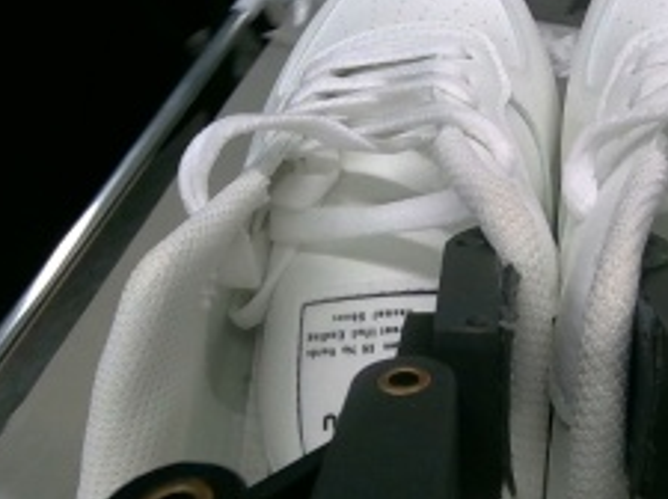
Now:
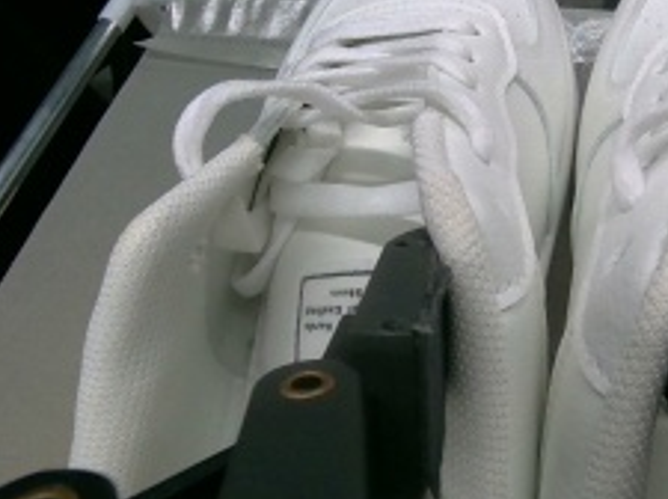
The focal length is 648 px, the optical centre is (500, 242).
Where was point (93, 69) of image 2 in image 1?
[224, 54]
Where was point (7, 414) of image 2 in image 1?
hidden
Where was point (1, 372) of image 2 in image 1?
hidden
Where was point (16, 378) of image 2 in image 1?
hidden
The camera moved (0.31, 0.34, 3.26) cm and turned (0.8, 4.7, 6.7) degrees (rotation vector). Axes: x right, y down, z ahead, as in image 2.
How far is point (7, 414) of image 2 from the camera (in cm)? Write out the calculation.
Match in image 1: hidden, so can't triangulate
Depth by eye ≈ 21.1 cm
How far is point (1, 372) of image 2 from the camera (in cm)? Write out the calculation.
Match in image 1: hidden, so can't triangulate
Depth by eye ≈ 21.8 cm
